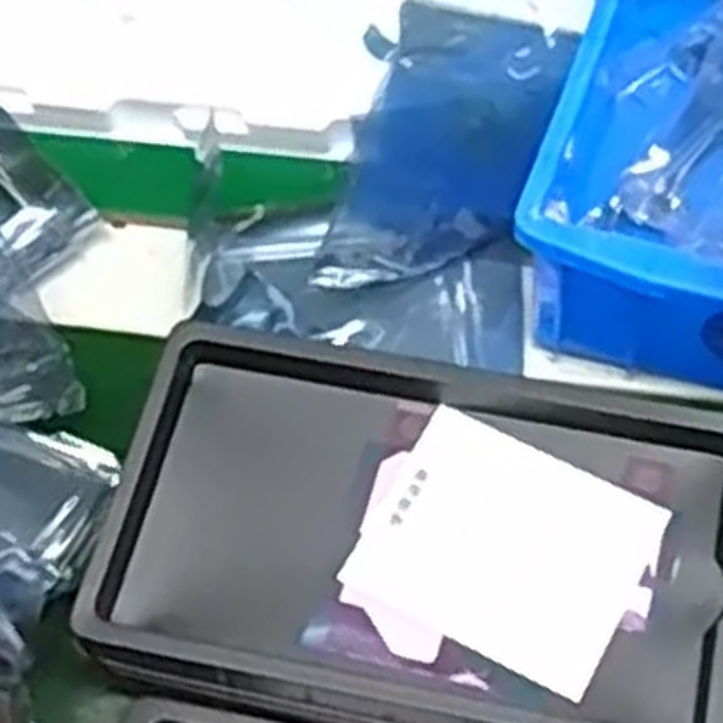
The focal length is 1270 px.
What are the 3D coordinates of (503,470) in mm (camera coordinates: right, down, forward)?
(38, 29, 331)

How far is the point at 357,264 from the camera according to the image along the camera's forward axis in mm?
398

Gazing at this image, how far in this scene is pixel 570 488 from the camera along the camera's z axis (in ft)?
1.075

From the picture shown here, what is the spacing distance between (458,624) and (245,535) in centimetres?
6.0

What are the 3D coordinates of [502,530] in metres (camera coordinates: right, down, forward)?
(0.036, 0.044, 0.322)

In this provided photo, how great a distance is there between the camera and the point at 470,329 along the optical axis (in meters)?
0.407

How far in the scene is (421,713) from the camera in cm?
29.3

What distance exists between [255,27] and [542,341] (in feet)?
0.579

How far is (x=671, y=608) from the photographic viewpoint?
30.5 centimetres

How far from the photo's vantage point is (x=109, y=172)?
0.462 metres

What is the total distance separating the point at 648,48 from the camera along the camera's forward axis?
1.429ft

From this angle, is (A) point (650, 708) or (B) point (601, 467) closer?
(A) point (650, 708)

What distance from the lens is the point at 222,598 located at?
1.032 ft

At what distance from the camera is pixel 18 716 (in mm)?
321

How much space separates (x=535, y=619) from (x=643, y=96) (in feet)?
0.672

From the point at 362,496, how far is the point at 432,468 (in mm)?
20

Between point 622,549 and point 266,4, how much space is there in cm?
26.1

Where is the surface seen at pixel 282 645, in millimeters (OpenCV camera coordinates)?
(-20, 70, 308)

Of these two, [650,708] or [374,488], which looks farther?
[374,488]

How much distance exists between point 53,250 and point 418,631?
0.185 metres
